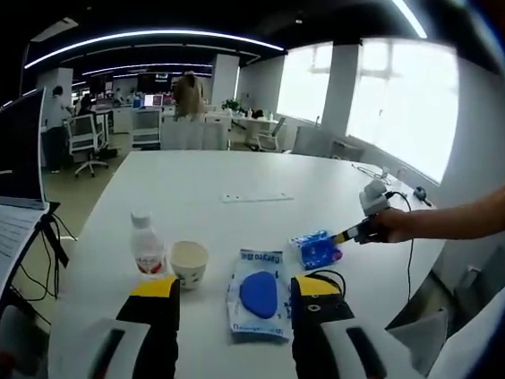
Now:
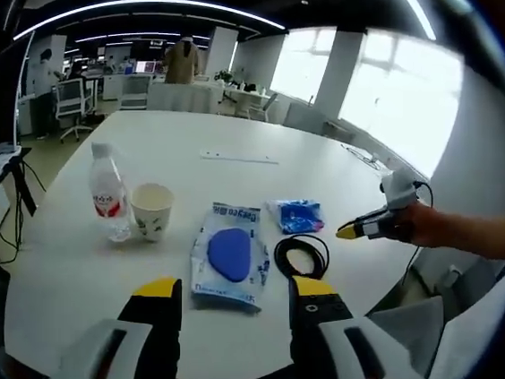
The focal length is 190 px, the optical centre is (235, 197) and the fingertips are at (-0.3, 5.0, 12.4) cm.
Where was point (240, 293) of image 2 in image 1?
[270, 328]
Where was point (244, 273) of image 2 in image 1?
[273, 310]
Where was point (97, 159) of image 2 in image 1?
[138, 229]
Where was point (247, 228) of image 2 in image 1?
[272, 270]
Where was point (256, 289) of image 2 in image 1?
[283, 323]
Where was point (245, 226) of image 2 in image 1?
[270, 268]
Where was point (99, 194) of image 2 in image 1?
[142, 257]
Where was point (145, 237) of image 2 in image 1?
[184, 287]
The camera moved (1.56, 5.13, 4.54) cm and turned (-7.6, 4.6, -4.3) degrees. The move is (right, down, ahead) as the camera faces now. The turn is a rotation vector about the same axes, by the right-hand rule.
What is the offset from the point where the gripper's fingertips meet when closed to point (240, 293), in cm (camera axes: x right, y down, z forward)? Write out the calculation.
Same point in image 1: (270, 328)
Lens distortion: too large to triangulate
Estimated depth: about 25.5 cm
Right of the camera: about 0.7 cm
Down from the camera: about 14.2 cm
From the fingertips = (right, down, depth) - fingertips = (0.7, 14.2, 25.5) - (-0.3, 5.0, 12.4) = (1.0, 9.2, 13.1) cm
Between the fingers? no
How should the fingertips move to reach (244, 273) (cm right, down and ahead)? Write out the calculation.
Same point in image 1: (273, 310)
Lens distortion: too large to triangulate
Estimated depth: about 29.0 cm
Right of the camera: about 1.5 cm
Down from the camera: about 12.3 cm
From the fingertips = (right, down, depth) - fingertips = (1.5, 12.3, 29.0) - (-0.3, 5.0, 12.4) = (1.8, 7.3, 16.6) cm
Between the fingers? no
